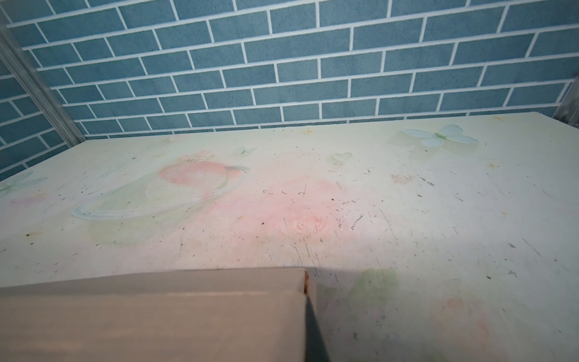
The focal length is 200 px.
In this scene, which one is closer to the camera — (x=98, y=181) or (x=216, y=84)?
(x=98, y=181)

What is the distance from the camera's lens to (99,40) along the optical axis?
0.46 meters

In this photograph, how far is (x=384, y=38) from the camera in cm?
38.6

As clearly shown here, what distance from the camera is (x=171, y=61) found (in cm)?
46.2

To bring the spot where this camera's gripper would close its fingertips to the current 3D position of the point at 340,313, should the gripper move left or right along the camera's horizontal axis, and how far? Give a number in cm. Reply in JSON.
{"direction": "right", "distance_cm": 3.7}

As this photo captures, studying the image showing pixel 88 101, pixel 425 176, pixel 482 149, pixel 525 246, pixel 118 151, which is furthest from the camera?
pixel 88 101

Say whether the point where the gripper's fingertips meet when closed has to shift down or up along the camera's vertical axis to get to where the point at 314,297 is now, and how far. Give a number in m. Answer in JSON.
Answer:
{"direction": "down", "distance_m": 0.035}

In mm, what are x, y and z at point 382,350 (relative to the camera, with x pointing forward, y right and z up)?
(142, 61, -105)

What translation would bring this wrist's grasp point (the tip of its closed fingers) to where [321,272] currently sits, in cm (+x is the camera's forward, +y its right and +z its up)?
(9.9, 2.7, -2.3)

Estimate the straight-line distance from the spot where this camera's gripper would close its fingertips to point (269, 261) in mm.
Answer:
118

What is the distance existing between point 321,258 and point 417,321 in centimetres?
8.7

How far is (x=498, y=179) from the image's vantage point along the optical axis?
26.7 cm

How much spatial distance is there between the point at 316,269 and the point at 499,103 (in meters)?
0.52

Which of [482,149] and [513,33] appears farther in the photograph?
[513,33]

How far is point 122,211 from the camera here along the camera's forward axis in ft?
0.99

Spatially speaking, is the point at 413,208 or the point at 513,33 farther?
the point at 513,33

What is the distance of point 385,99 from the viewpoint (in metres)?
0.45

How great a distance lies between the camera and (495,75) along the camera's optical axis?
396 millimetres

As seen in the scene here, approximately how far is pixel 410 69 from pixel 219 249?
0.47 meters

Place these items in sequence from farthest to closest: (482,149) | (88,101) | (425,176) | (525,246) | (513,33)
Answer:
1. (88,101)
2. (513,33)
3. (482,149)
4. (425,176)
5. (525,246)

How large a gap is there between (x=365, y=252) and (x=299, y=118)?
0.37 metres

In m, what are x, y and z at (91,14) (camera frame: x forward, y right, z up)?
(0.432, -0.430, 0.347)

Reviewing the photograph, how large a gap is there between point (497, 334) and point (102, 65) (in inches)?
31.10

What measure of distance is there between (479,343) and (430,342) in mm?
32

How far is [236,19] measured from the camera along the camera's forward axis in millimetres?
401

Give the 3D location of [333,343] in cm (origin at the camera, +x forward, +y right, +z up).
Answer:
(14.8, 2.8, -10.4)

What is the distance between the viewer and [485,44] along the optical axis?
1.221 feet
